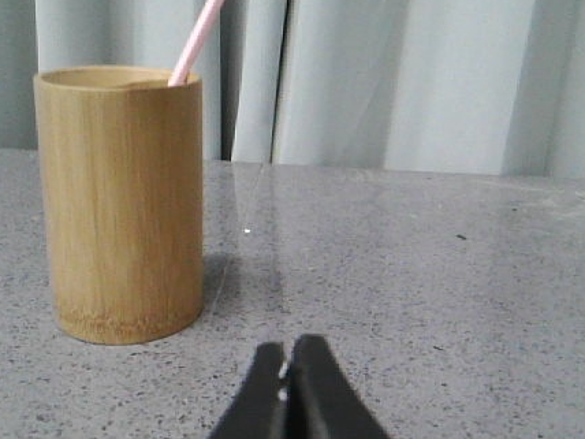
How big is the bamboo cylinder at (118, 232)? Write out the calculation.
Actual size ≈ 14.9 cm
Edges: (118, 67), (118, 343)
Apparent size = 343 - 67 = 276 px
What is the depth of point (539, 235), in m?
0.523
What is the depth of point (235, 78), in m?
0.706
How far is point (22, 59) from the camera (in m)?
0.714
